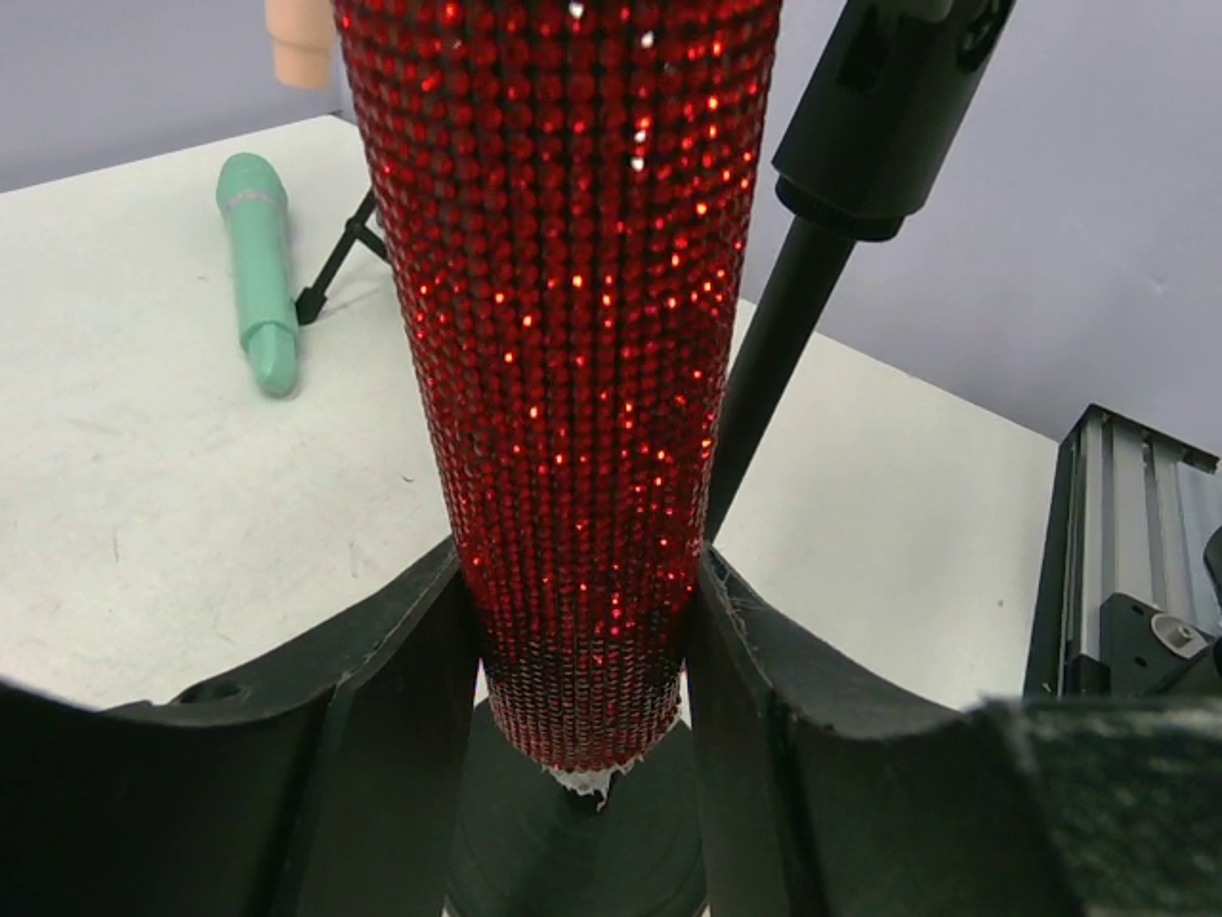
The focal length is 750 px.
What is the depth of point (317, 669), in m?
0.081
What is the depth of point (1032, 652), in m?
0.384
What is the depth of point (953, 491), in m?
0.467
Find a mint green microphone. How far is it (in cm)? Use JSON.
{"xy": [252, 199], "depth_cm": 49.3}
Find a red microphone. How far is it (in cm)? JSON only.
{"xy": [562, 151], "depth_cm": 6.7}
